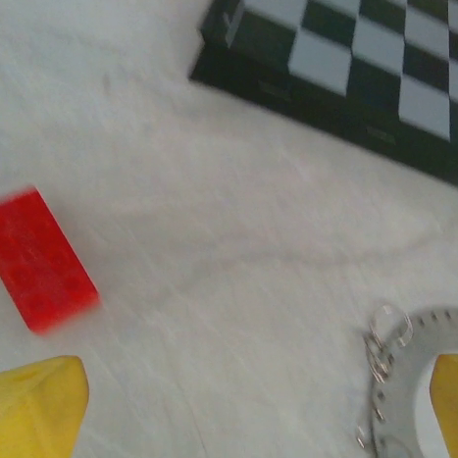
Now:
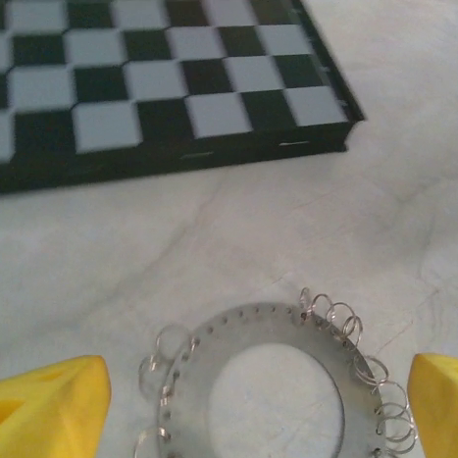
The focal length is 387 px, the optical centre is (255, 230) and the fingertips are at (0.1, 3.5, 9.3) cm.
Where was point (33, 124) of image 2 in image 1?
[364, 72]
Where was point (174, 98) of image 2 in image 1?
out of view
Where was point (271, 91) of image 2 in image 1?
out of view
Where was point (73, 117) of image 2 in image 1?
[400, 84]
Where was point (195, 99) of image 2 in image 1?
out of view
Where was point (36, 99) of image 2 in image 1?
[373, 53]
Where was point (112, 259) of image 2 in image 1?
[366, 227]
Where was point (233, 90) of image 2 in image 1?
out of view
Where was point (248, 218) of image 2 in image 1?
out of view
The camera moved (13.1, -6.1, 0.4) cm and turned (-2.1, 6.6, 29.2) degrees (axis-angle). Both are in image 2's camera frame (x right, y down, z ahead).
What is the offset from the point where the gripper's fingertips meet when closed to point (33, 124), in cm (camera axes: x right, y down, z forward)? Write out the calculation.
Same point in image 1: (364, 72)
Lens distortion: small
With the camera's turn undone = (364, 72) rotated by (2.1, -6.6, -29.2) degrees = (227, 36)
Parallax in x = 227 - 33 = 194 px
Pixels from centre = 227 - 255 = -28 px
Depth = (focal length * move right - pixels from centre * move ahead) / parallax = (387 * 13.1 - (-28) * 0.4) / 194 = (5069.7 - (-11.2)) / 194 = 5080.9 / 194 = 26.2 cm
Right of the camera ~ -15.2 cm
Down from the camera ~ -7.3 cm
Offset = (right, down, depth) - fingertips = (-15.2, -7.3, 26.2) - (0.1, 3.5, 9.3) = (-15.3, -10.8, 16.9) cm
Would closing now pinch that exact spot? no
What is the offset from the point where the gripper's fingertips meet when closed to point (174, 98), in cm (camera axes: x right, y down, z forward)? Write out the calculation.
Same point in image 1: out of view, so can't triangulate
Depth ~ 28.7 cm
Right of the camera = (x - centre x) * depth / focal length = (174 - 255) * 28.7 / 387 = -6.0 cm
Down from the camera = (y - centre y) * depth / focal length = (98 - 230) * 28.7 / 387 = -9.8 cm
Offset = (right, down, depth) - fingertips = (-6.0, -9.8, 28.7) - (0.1, 3.5, 9.3) = (-6.1, -13.3, 19.4) cm
Would closing now pinch that exact spot? no
